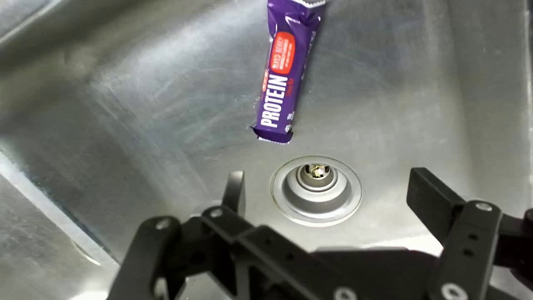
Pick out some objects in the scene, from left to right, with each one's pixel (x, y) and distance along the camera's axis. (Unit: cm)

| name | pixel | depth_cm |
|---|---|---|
| purple protein bar | [293, 25] | 26.6 |
| metal sink drain | [311, 191] | 42.0 |

